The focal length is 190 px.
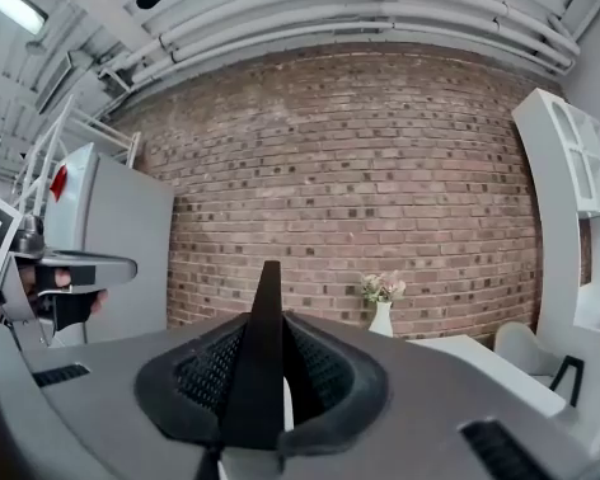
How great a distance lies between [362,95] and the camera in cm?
95.6

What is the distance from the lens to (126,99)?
4.246ft

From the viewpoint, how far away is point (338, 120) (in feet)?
3.173

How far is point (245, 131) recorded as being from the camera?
1039 mm

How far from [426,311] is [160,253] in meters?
1.424

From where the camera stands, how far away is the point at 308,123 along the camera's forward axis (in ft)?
3.247

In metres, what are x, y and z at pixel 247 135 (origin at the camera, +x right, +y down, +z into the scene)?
(-0.309, -0.640, 1.035)

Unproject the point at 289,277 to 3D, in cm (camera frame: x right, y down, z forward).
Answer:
(-5.1, 18.6, 95.5)

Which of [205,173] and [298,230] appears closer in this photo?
[298,230]

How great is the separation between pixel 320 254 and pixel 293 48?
58.96 inches

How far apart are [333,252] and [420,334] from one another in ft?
1.966

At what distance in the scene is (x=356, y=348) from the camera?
0.074 m

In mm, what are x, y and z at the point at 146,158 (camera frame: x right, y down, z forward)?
(-1219, -644, 1156)

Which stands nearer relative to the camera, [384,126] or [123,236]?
[123,236]

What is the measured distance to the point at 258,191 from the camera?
1.003 m

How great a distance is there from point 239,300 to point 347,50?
1.789 metres

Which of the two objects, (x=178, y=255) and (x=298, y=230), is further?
(x=178, y=255)

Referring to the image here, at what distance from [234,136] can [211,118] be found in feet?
0.924

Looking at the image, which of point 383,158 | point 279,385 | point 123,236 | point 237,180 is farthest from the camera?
point 237,180

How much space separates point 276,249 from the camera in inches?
38.25

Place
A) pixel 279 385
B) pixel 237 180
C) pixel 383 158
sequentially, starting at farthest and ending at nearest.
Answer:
pixel 237 180 > pixel 383 158 > pixel 279 385

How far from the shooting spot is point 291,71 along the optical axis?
1.027 m

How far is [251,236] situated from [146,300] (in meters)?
0.679
